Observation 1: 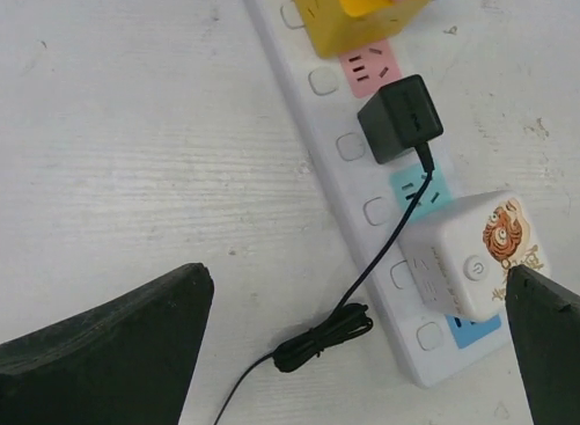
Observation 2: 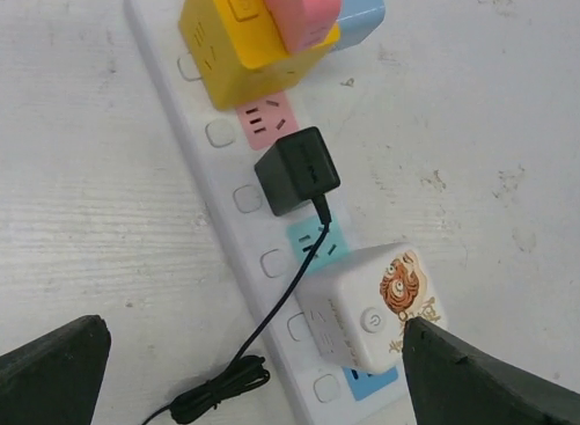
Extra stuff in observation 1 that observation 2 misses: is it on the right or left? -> left
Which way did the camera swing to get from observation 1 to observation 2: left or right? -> right
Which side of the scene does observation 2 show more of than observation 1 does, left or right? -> right
